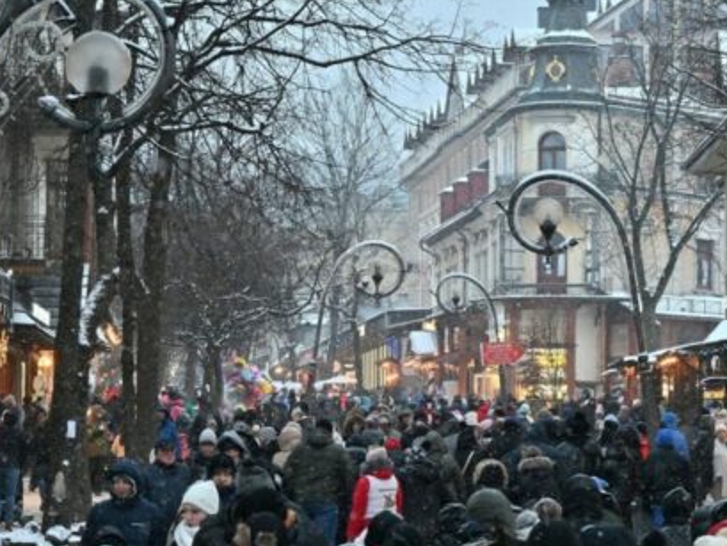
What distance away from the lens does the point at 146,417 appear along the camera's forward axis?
37624 mm

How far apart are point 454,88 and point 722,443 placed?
366 inches

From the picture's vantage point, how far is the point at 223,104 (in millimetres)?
31622

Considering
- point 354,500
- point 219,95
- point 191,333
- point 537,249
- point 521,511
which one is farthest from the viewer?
point 191,333

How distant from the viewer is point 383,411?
1932 inches

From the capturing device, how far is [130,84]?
33.1 m

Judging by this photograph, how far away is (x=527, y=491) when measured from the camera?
2036 centimetres

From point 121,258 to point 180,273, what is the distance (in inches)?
1352

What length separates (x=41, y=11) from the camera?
24.7 m

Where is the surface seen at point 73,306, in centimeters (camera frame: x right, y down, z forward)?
(-347, 40, 3062)

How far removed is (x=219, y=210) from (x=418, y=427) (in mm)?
8121

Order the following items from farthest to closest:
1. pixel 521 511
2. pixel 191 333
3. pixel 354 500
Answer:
pixel 191 333 > pixel 354 500 > pixel 521 511

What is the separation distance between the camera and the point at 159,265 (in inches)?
1458

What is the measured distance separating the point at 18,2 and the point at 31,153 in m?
37.3

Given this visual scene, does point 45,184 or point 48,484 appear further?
point 45,184

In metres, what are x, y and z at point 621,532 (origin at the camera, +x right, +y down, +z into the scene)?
(1.30, 1.31, 12.83)

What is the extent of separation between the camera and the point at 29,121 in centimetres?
5250

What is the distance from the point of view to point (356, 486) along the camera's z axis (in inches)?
837

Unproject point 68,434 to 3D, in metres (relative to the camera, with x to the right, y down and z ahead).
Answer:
(-3.53, 1.93, 30.58)

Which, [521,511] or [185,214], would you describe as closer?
[521,511]

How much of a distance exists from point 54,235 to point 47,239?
182 centimetres

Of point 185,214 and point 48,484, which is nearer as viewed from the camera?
point 48,484

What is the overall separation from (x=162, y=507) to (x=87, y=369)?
51.5 ft
